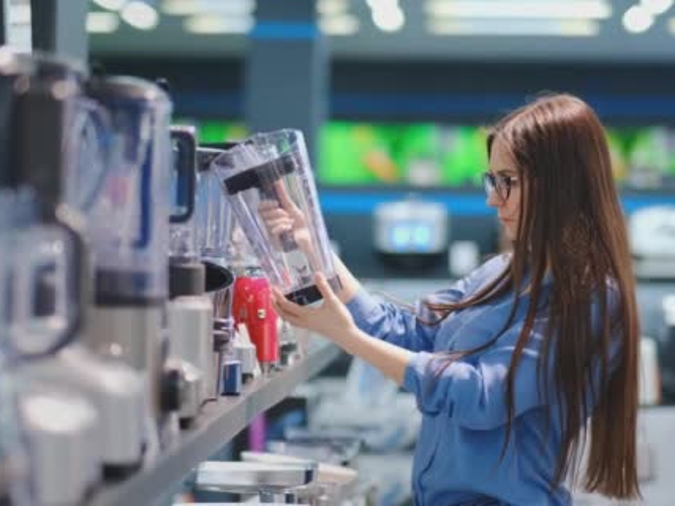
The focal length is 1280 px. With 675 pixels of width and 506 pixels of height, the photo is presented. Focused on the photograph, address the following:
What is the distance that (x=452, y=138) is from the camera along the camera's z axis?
43.2 ft

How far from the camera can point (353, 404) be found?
5969mm

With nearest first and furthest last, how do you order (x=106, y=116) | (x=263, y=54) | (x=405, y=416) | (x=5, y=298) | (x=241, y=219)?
(x=5, y=298)
(x=106, y=116)
(x=241, y=219)
(x=405, y=416)
(x=263, y=54)

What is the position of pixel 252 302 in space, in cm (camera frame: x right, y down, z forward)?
(-15, 9, 225)

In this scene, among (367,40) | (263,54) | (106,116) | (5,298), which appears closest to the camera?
(5,298)

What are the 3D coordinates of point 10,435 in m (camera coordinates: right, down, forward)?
(-0.27, 0.15, 1.06)

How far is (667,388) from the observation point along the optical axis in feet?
21.8

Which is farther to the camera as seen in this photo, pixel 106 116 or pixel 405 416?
pixel 405 416

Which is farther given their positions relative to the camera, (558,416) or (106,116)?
(558,416)

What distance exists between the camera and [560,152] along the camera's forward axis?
2367 millimetres

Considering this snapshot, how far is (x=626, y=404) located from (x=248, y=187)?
867 mm

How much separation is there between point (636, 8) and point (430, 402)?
26.7ft

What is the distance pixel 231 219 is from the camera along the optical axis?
2283 millimetres

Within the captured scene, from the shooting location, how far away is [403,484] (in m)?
5.81

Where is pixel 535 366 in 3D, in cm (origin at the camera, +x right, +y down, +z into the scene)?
(36, 20, 231)

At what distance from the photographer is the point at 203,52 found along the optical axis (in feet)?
43.0

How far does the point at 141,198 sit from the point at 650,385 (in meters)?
5.33

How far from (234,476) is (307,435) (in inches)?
40.2

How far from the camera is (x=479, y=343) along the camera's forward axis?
2.43 m

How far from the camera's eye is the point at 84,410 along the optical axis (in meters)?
1.07

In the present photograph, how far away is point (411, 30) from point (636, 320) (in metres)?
9.20

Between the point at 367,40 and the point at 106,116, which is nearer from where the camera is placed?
the point at 106,116

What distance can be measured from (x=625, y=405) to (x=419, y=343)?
574 mm
